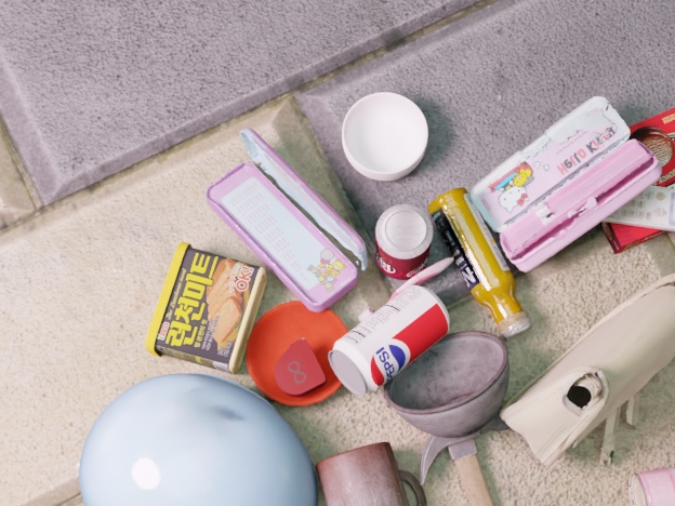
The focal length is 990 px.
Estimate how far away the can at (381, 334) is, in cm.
111.6
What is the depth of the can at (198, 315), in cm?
114.1
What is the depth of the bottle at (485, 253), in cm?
117.1
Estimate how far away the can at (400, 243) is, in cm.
114.2
